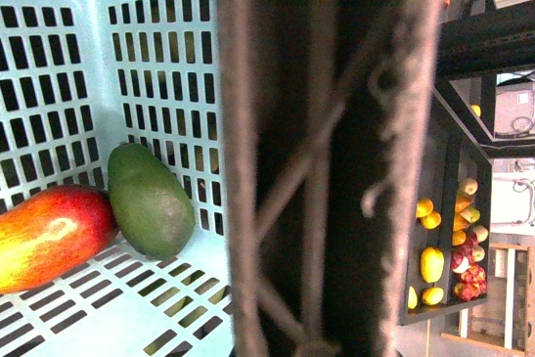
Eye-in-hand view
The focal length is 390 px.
The overall length of the avocado located at 151,200 works out to 9 centimetres.
A grasp on the avocado located at 151,200 requires a jaw opening of about 5 centimetres.
The straight-line distance between the mango located at 30,239 and the avocado located at 151,200 is 8 centimetres.
